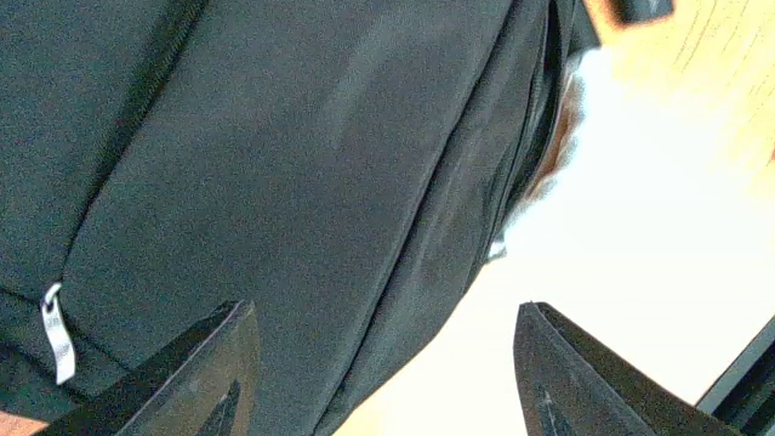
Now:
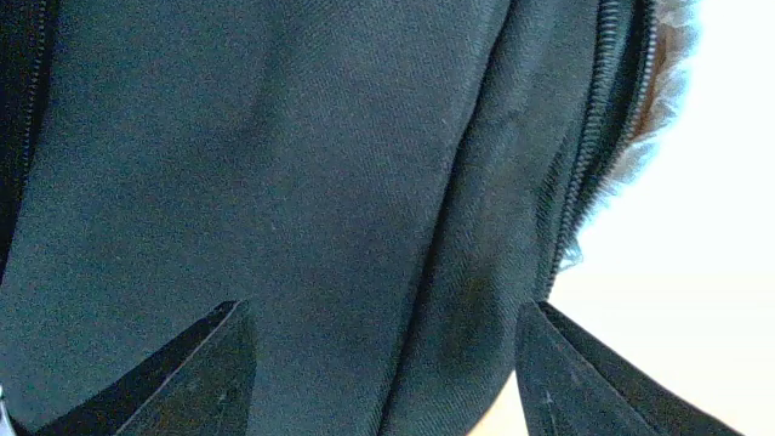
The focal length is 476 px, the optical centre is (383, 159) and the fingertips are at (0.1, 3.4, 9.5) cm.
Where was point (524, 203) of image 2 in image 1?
[477, 192]
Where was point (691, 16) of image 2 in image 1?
[582, 104]
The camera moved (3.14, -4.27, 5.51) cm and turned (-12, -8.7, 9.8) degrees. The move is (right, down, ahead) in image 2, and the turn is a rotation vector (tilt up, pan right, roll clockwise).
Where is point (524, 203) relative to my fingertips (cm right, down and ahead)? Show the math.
Same point in image 1: (477, 192)
Lens distortion: small
With the camera's turn undone = (477, 192) rotated by (12, 8.7, -9.8) degrees = (552, 67)
Disparity in y = 67 - 203 = -136 px
Pixels from centre = 67 - 159 = -92 px
Depth = (focal length * move down - pixels from centre * move ahead) / disparity = (476 * (-4.27) - (-92) * 5.51) / (-136) = (-2032.52 - (-506.92)) / (-136) = -1525.6 / (-136) = 11.2 cm
Right of the camera = (x - centre x) * depth / focal length = (524 - 383) * 11.2 / 476 = 3.3 cm
Down from the camera = (y - centre y) * depth / focal length = (203 - 159) * 11.2 / 476 = 1.0 cm
From the fingertips = (right, down, depth) - fingertips = (3.3, 1.0, 11.2) - (0.1, 3.4, 9.5) = (3.2, -2.4, 1.7) cm
Would closing now pinch that exact spot? no
